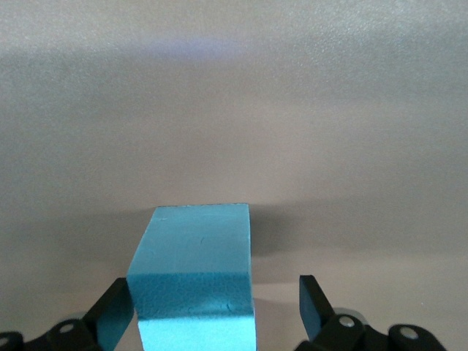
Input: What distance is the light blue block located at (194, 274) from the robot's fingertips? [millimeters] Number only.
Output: 43
